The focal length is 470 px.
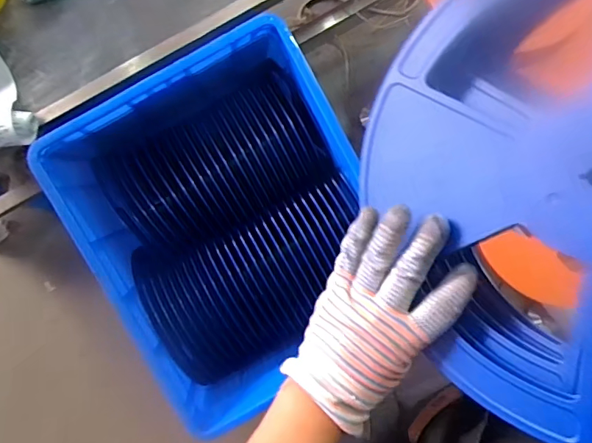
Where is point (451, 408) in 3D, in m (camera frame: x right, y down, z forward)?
(0.121, 0.146, 0.377)

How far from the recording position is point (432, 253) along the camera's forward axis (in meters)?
0.33

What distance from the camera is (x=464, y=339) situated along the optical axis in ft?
1.11

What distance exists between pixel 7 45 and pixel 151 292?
49.0 cm

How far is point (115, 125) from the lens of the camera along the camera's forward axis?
2.671 ft

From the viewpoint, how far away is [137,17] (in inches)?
32.38

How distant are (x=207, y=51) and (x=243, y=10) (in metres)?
0.13

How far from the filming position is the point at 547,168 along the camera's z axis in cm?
29.7

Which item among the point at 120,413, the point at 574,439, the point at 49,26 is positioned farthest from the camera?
the point at 120,413

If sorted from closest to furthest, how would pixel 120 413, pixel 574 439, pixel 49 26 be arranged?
1. pixel 574 439
2. pixel 49 26
3. pixel 120 413

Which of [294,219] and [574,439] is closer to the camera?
[574,439]

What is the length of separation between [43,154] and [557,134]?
727mm

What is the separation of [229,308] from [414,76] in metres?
0.61

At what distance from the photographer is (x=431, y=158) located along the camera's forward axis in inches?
13.72

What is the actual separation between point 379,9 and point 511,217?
3.540ft

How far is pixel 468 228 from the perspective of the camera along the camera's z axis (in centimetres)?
33.1

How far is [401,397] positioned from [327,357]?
16.2 centimetres

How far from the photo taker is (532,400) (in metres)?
0.31

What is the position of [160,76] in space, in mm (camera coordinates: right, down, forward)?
(-231, -248, 776)

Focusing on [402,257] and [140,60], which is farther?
[140,60]

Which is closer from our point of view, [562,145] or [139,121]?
[562,145]

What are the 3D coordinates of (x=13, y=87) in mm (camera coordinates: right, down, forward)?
(-474, -225, 753)

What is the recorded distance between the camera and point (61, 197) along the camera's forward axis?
737 mm
